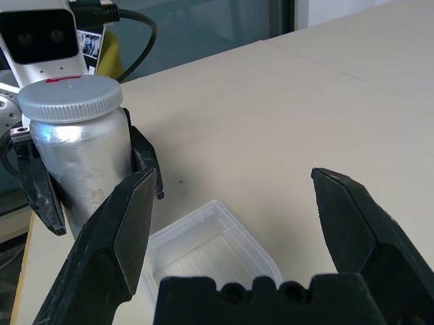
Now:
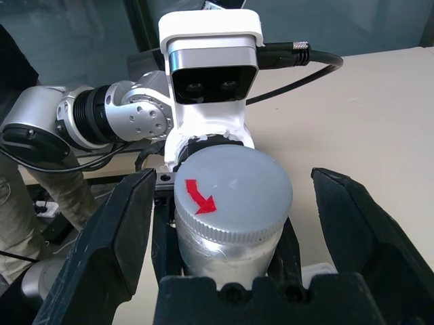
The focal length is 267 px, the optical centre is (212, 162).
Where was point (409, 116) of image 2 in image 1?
[262, 86]
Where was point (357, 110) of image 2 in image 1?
[224, 91]
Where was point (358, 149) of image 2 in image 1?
[229, 119]
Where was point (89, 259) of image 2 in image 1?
on the gripper
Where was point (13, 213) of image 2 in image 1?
out of view
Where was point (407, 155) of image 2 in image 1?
[265, 112]
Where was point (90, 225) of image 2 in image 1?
on the gripper
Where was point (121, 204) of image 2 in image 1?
on the gripper
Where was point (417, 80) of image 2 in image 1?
[263, 61]
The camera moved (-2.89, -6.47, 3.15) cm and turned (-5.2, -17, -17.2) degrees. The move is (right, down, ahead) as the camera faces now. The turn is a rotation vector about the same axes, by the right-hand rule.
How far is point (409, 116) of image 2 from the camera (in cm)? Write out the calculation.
In image 1: (262, 86)
Lens distortion: too large to triangulate
Depth by eye: about 43.9 cm
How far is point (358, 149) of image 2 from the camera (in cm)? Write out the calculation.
In image 1: (229, 119)
Lens distortion: small
Without the rotation = (229, 119) rotated by (5.2, 17, 17.2) degrees = (330, 110)
Disparity in y = 110 - 149 = -39 px
Pixels from centre = 110 - 162 = -52 px
Depth = (focal length * move down - pixels from centre * move ahead) / disparity = (267 * (-6.47) - (-52) * 3.15) / (-39) = (-1727.49 - (-163.8)) / (-39) = -1563.69 / (-39) = 40.1 cm
